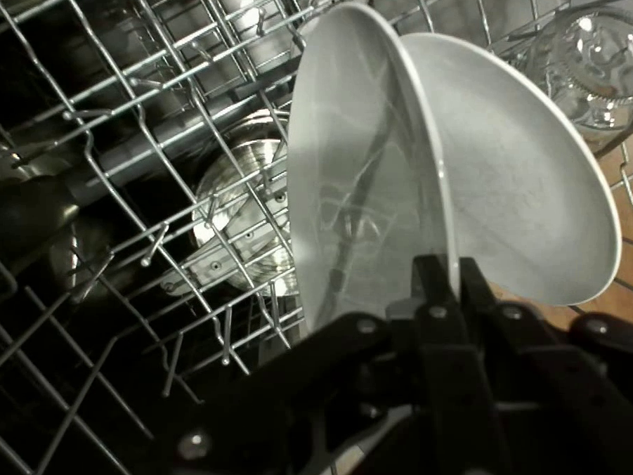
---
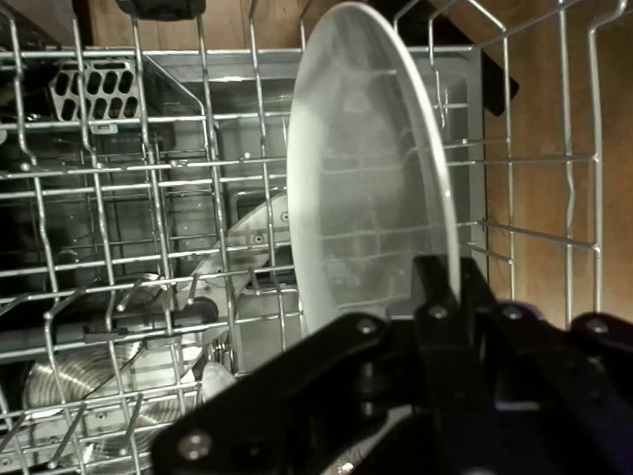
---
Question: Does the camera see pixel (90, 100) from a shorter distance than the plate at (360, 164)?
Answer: No.

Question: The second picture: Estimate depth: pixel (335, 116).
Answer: 246mm.

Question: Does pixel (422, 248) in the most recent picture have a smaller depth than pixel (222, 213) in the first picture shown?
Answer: Yes.

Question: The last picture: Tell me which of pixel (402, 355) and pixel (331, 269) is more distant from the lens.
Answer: Pixel (331, 269).

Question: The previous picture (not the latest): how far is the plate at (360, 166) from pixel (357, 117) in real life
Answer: 22mm.

